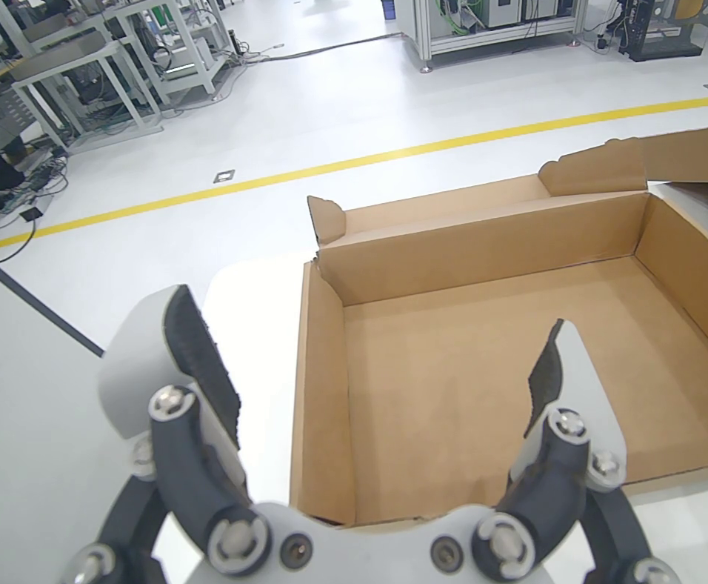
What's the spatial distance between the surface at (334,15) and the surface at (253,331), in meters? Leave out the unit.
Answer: 5.23
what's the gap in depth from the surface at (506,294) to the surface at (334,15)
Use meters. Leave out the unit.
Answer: 3.99
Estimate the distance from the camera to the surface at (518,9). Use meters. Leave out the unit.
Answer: 2.47
